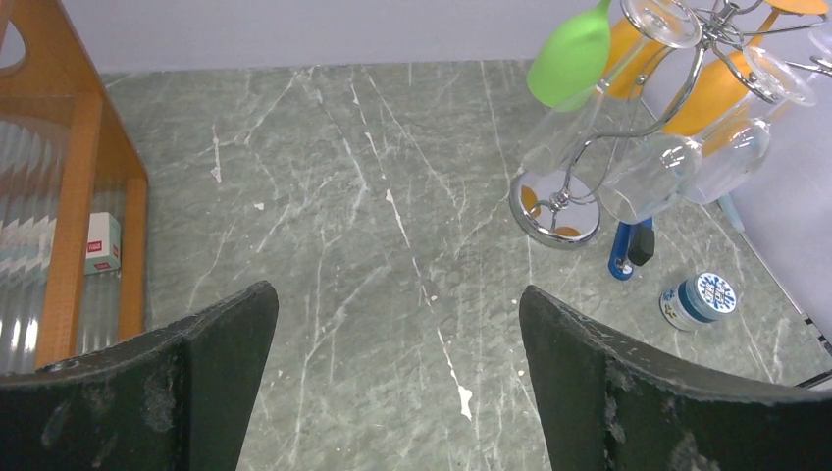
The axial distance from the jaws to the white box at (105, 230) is 20.4 cm.
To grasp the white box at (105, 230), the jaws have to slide left.
